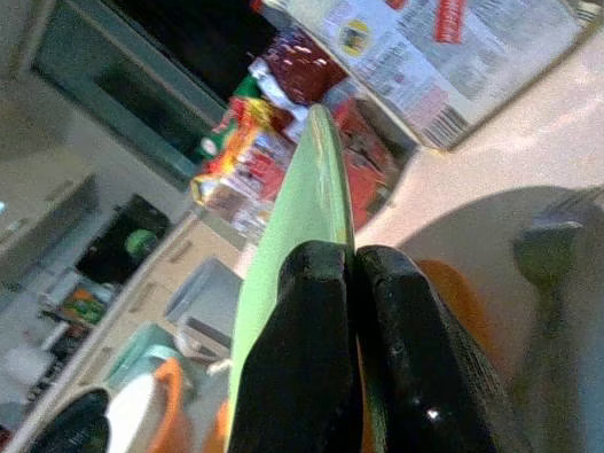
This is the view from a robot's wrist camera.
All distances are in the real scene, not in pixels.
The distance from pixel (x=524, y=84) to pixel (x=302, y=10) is 17 centimetres.
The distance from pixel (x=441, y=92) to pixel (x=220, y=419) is 31 centimetres.
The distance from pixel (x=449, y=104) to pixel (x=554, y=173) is 12 centimetres.
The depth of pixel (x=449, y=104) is 35 centimetres.
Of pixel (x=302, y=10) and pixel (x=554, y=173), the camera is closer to pixel (x=554, y=173).
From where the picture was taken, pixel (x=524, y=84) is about 33 centimetres away.
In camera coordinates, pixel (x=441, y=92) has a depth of 34 centimetres.
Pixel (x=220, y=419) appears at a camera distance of 37 centimetres.
